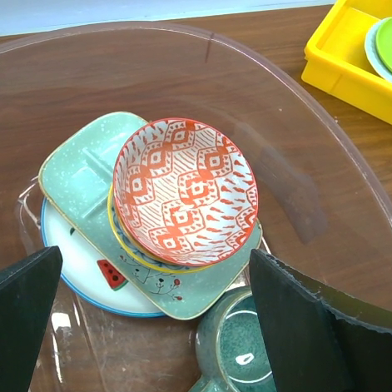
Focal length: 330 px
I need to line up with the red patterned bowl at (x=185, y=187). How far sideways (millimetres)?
Right 21 millimeters.
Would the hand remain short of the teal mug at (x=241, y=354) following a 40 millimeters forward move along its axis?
Nope.
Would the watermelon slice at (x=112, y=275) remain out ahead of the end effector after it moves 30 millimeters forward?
Yep.
